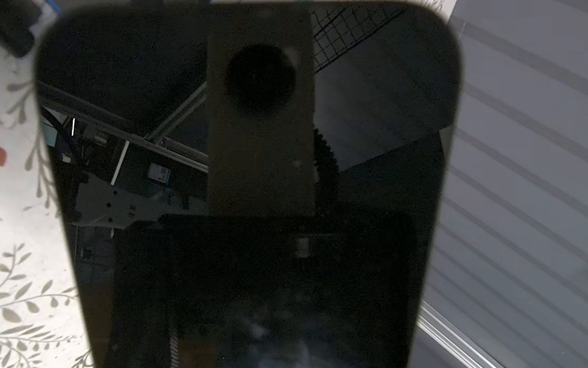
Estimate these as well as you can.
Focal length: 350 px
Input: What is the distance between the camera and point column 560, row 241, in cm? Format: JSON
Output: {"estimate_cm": 48.9}
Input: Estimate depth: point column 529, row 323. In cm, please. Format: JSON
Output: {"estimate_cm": 61.3}
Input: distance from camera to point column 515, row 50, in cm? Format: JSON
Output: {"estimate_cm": 40.3}
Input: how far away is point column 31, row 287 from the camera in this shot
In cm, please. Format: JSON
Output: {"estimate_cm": 12.6}
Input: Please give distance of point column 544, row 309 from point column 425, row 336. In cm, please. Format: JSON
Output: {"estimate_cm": 27.5}
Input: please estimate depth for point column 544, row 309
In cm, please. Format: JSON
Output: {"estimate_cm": 57.2}
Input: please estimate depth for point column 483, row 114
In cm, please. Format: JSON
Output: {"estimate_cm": 46.4}
